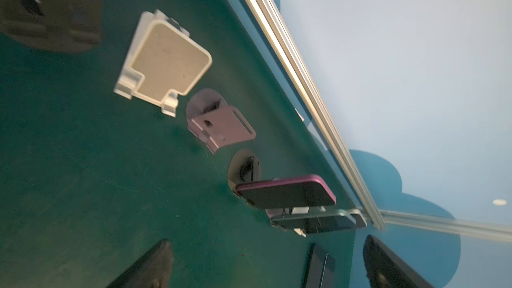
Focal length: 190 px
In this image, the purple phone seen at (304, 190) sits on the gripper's right.
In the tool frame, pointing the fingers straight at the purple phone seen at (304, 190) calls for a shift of 5.2 centimetres right and 8.8 centimetres down.
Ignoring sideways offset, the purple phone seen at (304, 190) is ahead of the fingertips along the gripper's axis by 13.7 centimetres.
